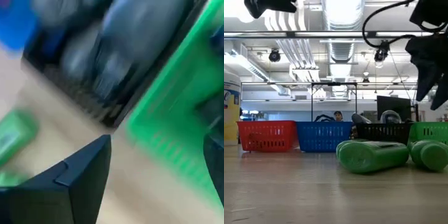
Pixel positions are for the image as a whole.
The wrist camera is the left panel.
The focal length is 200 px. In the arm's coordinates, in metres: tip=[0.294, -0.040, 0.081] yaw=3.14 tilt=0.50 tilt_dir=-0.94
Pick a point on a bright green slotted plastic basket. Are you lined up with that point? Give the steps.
Bright green slotted plastic basket: at (187, 93)
Where the gripper would land: (183, 134)
Gap right in the image ≈ 0.004 m
Gap up in the image ≈ 0.039 m
Image right, in the arm's axes = (cos(yaw), sin(yaw)) = (cos(3.14), sin(3.14)) = (-1.000, 0.002)
Image up, in the arm's axes = (-sin(yaw), cos(yaw)) = (-0.002, -1.000)
Move = gap right × image right + gap up × image up = 0.004 × (-1.000, 0.002) + 0.039 × (-0.002, -1.000) = (-0.004, -0.039) m
Goal = tip + move = (0.294, -0.040) + (-0.004, -0.039) = (0.290, -0.079) m
Distance to move = √((-0.004)² + (-0.039)²) = 0.039 m
Lined up (within 0.02 m)? 0.039 ≥ 0.02, so no
